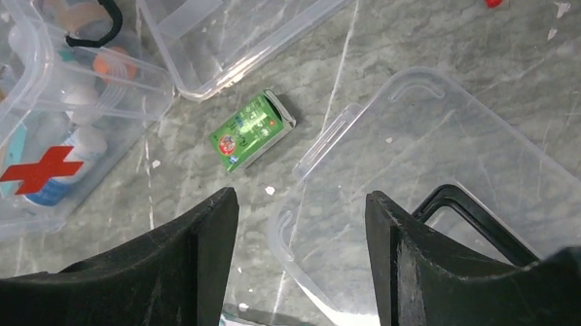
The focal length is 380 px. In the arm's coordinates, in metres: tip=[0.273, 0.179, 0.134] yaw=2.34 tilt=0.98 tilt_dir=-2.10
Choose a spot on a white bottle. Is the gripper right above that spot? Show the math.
White bottle: at (89, 143)
Spot straight below the gripper: (378, 182)
Error right in the image ≈ -0.227 m
Error up in the image ≈ 0.029 m
Image right, in the arm's axes = (cos(yaw), sin(yaw)) = (cos(2.34), sin(2.34)) = (-0.696, 0.718)
Image up, in the arm's axes = (-sin(yaw), cos(yaw)) = (-0.718, -0.696)
Move = error right × image right + error up × image up = -0.227 × (-0.696, 0.718) + 0.029 × (-0.718, -0.696) = (0.137, -0.183) m
Goal = tip + move = (0.273, 0.179) + (0.137, -0.183) = (0.410, -0.004) m
Length of the move = √(0.137² + (-0.183)²) = 0.229 m
Lined up (within 0.02 m)? 0.229 ≥ 0.02, so no
